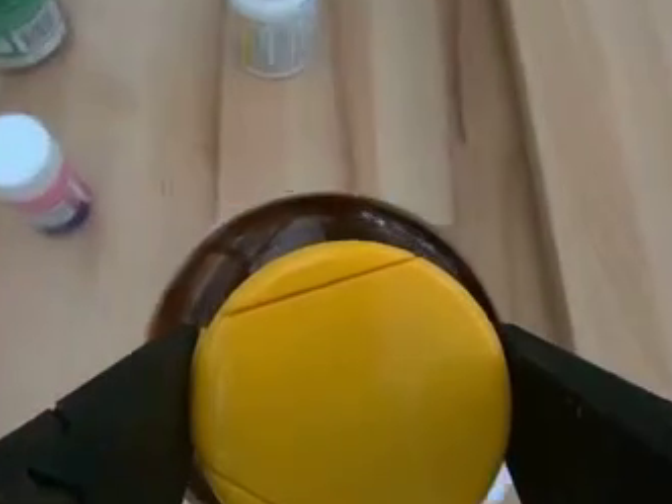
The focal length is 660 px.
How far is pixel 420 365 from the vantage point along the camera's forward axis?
9.4 centimetres

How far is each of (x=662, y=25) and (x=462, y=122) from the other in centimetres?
12.1

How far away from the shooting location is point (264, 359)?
9.2 centimetres

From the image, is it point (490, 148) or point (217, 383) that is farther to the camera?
point (490, 148)

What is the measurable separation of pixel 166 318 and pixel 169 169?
0.882 ft

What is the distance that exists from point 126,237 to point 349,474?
0.301m

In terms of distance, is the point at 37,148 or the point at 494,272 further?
the point at 494,272

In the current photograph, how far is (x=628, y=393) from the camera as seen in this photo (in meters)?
0.082

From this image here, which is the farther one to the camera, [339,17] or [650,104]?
[339,17]

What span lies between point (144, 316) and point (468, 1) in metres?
0.284

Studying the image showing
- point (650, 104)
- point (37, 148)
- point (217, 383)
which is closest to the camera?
point (217, 383)

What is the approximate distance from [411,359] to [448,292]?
0.035 feet

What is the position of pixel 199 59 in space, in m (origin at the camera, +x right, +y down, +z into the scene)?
(-0.086, -0.120, 0.403)

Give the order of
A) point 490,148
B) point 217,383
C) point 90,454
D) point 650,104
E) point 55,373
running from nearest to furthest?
point 90,454, point 217,383, point 55,373, point 650,104, point 490,148

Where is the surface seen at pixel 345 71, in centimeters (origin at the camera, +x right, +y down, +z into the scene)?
(0.5, -11.2, 40.7)

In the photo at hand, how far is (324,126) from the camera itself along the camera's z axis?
39.5cm

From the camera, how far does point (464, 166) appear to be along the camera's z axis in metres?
0.394

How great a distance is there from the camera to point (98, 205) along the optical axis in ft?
1.215

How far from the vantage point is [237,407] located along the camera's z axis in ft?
0.300

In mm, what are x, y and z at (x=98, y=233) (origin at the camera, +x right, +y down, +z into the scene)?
(-135, -10, 365)

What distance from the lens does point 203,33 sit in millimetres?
409

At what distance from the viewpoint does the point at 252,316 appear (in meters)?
0.092

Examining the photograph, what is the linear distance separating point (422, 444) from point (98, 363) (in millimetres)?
288
